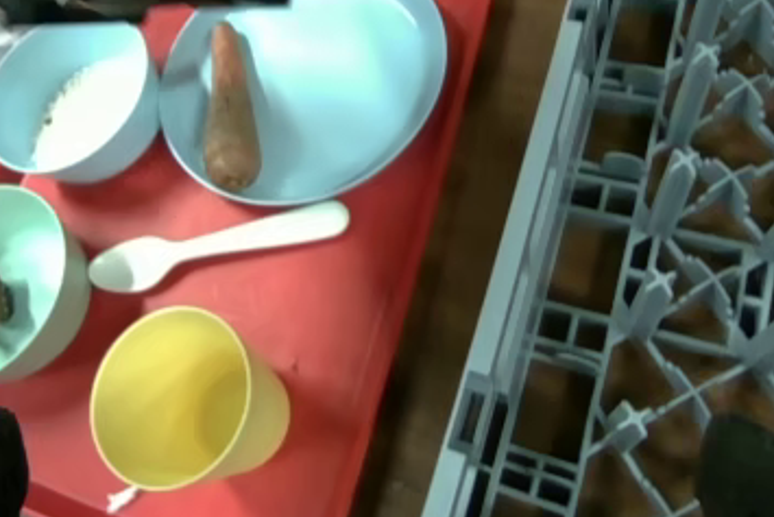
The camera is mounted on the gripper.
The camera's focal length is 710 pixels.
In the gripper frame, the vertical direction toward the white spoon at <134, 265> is down.
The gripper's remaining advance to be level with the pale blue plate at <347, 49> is 0.38m.
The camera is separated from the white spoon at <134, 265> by 0.42m.
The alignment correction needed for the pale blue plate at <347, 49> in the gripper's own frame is 0.01m left and 0.04m down.
